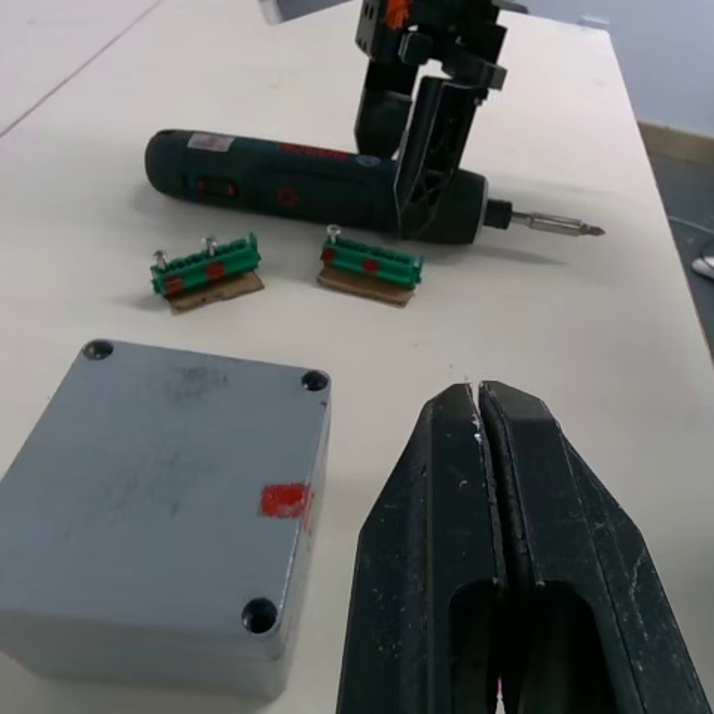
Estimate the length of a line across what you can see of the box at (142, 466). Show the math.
True size ≈ 8.8 cm
Edges: (112, 681), (160, 347)
Size in the image = √((160 − 112)² + (681 − 347)²) = 337 px
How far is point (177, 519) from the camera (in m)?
0.14
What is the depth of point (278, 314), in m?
0.26
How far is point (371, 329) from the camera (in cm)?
26.8
